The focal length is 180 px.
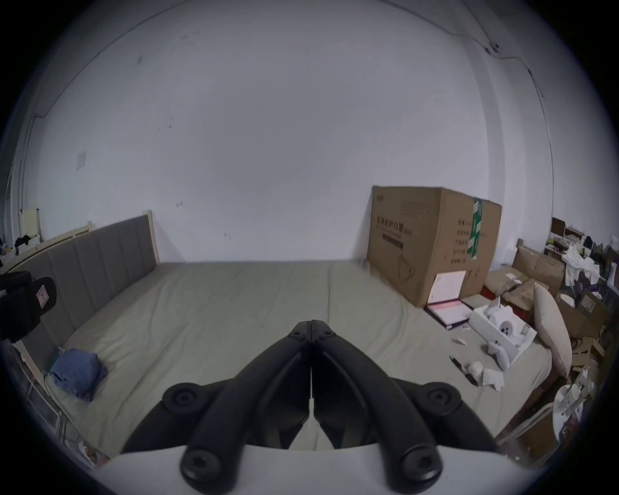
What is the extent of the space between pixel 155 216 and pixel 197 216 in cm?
35.7

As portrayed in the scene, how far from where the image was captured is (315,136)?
0.967m

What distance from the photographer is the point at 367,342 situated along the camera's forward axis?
497 millimetres

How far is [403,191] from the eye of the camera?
0.773 meters

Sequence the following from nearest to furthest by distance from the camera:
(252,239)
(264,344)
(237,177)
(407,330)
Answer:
(264,344)
(407,330)
(237,177)
(252,239)

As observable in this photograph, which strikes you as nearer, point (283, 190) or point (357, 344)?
point (357, 344)

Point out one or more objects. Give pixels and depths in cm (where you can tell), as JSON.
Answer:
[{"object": "binder", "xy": [448, 306], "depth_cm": 62.4}, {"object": "pillow", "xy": [552, 331]}]

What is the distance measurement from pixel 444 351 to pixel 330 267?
75.4cm

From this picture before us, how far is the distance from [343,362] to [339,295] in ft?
2.416

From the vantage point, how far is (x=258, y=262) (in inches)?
44.23

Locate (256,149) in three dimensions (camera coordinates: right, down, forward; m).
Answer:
(-0.311, -0.582, 0.950)

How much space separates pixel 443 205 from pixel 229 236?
3.703ft

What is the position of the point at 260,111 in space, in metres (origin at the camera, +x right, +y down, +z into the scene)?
(-0.291, -0.824, 0.877)

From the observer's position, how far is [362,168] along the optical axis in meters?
1.053

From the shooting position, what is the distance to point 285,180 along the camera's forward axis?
102.9 cm

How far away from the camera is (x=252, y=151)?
0.951 metres

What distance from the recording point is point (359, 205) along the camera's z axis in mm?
1127

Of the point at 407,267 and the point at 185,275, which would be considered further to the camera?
the point at 185,275
